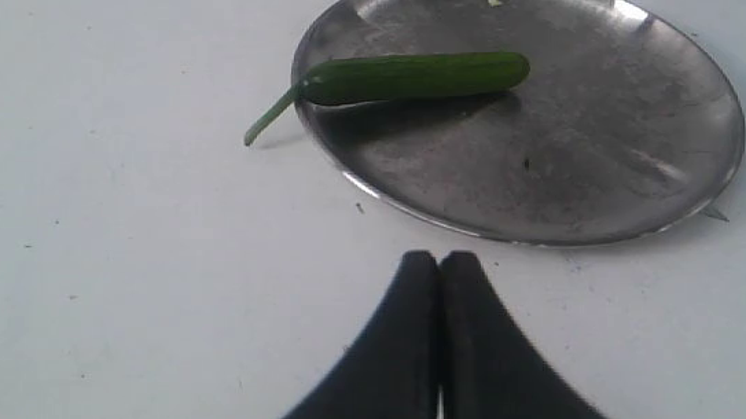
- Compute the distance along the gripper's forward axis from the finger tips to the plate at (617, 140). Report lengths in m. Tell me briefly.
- The plate: 0.227 m.
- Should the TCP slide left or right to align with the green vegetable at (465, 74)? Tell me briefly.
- Right!
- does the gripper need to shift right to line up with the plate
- Yes.
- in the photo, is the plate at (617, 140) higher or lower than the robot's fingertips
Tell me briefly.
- The plate at (617, 140) is higher in the photo.
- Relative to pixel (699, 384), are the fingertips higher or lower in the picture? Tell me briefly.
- The fingertips are higher in the picture.
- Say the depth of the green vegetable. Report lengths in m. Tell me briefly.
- The camera is 0.357 m from the green vegetable.
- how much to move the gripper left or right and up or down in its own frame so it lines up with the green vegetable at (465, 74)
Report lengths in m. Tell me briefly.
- It's 0.017 m right and 0.031 m down.
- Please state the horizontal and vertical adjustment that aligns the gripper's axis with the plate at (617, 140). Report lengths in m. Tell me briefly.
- It's 0.096 m right and 0.062 m down.
